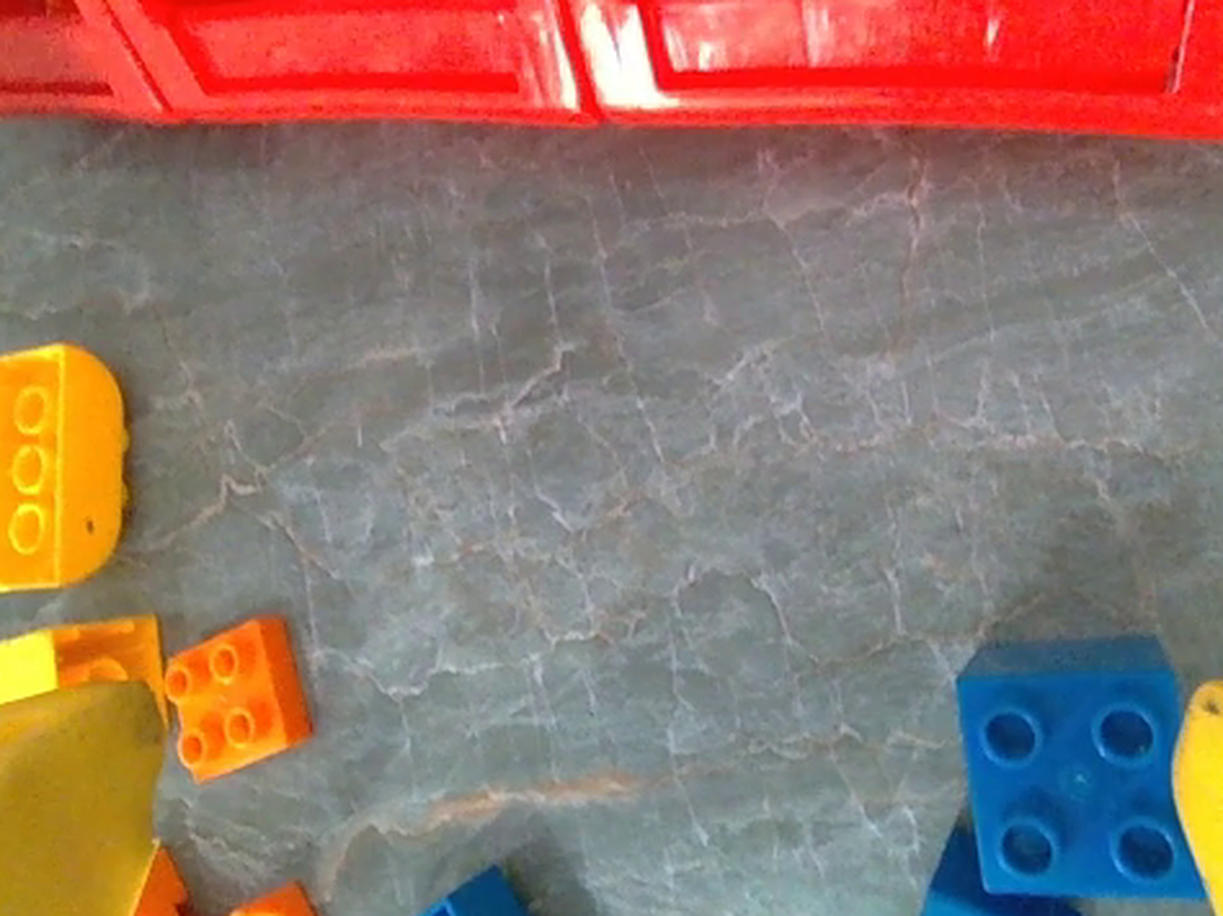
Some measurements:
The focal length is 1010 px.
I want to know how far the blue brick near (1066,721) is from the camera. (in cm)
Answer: The depth is 14.9cm.
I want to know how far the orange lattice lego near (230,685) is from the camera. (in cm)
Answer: The depth is 25.0cm.
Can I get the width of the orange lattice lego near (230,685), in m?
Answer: The orange lattice lego near (230,685): about 0.033m.
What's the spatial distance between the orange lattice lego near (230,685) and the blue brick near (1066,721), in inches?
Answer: Around 7.8in, point to point.
